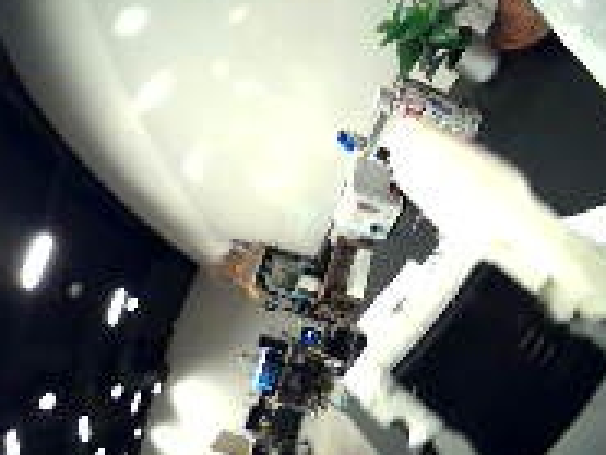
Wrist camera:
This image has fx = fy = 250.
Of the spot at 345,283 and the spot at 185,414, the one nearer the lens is the spot at 345,283.
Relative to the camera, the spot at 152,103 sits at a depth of 1.09 metres.
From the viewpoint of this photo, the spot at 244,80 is 0.84 metres away.
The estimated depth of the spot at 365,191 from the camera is 0.73 metres.
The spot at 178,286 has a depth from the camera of 5.93 metres.
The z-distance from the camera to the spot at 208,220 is 2.49 metres.
